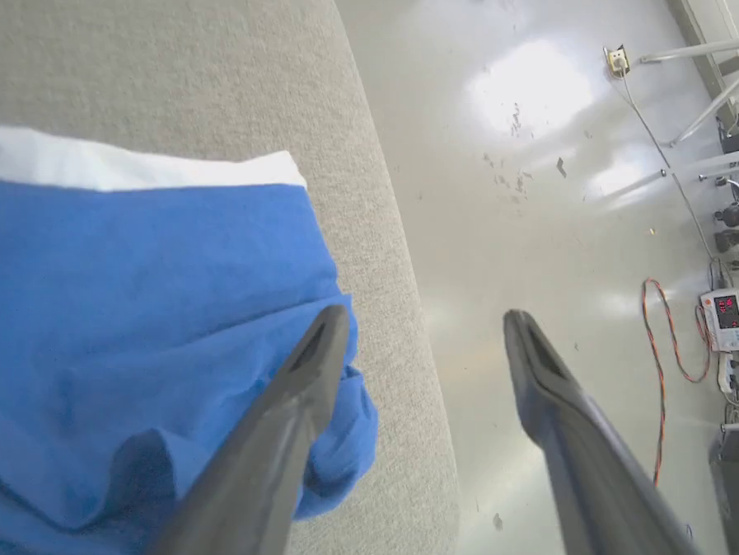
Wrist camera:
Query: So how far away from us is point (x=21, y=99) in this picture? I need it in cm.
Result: 15.5
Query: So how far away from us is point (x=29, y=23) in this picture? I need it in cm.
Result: 16.2
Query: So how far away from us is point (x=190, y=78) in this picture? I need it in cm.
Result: 20.5
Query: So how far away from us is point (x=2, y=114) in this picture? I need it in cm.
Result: 15.1
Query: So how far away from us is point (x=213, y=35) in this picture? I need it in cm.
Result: 21.8
